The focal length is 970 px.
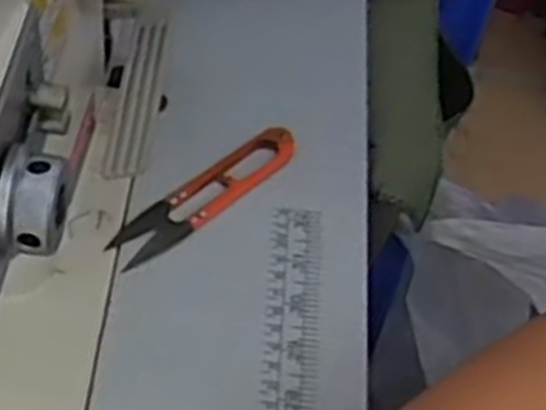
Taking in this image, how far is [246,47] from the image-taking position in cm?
61.1

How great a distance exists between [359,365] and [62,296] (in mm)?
146

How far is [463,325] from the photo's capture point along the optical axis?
1089 millimetres

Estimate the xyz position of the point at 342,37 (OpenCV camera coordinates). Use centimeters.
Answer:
(4.5, -10.9, 62.7)

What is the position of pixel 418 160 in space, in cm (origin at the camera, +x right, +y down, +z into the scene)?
(8.8, -2.7, 58.2)

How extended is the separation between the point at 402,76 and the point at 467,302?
51.4 centimetres

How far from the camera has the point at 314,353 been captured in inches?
18.26

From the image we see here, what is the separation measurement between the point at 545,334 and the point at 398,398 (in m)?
0.721

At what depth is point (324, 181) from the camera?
534 millimetres

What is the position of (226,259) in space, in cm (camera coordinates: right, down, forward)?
(-2.3, 2.7, 48.8)

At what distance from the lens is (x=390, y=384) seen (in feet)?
3.662

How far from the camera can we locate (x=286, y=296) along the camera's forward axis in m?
0.482

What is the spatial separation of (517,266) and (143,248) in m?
0.570

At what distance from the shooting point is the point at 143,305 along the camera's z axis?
1.529 ft

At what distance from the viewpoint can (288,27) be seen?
62.5 centimetres

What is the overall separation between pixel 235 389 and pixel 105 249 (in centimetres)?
9.8

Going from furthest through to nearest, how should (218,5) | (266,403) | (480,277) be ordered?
(480,277) → (218,5) → (266,403)

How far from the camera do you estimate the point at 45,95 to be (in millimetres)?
353

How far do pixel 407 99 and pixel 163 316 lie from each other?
23.9cm

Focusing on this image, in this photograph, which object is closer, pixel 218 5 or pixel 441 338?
pixel 218 5

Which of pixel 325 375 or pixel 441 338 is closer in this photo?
pixel 325 375

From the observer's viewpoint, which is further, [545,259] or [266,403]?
[545,259]

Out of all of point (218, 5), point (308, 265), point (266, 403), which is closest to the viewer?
point (266, 403)
